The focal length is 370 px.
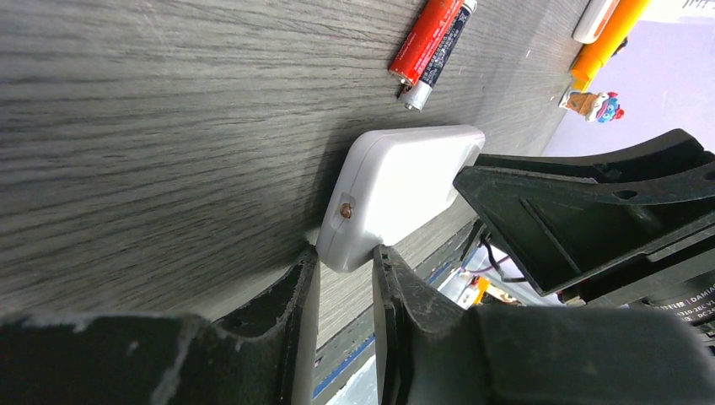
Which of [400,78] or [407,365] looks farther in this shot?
[400,78]

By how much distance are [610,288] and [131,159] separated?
217mm

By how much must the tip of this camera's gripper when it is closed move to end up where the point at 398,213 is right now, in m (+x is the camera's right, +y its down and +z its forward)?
(0.021, -0.014, 0.007)

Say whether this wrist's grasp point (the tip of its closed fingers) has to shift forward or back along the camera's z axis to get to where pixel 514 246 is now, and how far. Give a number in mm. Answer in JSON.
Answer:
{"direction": "forward", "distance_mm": 56}

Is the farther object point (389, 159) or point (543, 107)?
point (543, 107)

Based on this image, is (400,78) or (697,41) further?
(697,41)

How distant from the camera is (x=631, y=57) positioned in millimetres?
648

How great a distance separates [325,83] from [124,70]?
0.173 feet

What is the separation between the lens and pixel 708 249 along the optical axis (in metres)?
0.159

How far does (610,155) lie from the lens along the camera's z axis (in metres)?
0.210

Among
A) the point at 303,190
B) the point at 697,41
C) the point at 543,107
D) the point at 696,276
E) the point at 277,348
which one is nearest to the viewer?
the point at 277,348

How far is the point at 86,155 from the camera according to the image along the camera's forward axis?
2.48 inches

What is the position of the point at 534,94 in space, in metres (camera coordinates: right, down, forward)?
(0.168, -0.104, 0.344)

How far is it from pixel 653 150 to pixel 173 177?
0.233m

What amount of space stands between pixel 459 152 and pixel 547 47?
17.7 cm

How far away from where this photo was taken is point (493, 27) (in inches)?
7.05

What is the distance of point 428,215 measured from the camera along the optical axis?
19.8 centimetres

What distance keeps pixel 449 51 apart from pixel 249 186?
0.288 ft

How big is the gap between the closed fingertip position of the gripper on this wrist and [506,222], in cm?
10.2

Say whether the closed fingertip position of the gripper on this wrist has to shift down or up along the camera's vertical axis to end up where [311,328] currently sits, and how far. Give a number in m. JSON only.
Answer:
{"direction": "down", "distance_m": 0.020}

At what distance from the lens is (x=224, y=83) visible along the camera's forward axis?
0.077 m

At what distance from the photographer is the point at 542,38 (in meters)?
0.262

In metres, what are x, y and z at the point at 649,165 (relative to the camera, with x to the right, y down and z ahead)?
(0.156, -0.020, 0.193)

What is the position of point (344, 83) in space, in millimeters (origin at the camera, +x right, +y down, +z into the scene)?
(-4, -36, 110)

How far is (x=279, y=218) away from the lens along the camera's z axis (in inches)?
4.72

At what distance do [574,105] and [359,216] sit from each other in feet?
1.694

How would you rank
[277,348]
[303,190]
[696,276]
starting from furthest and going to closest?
[696,276], [303,190], [277,348]
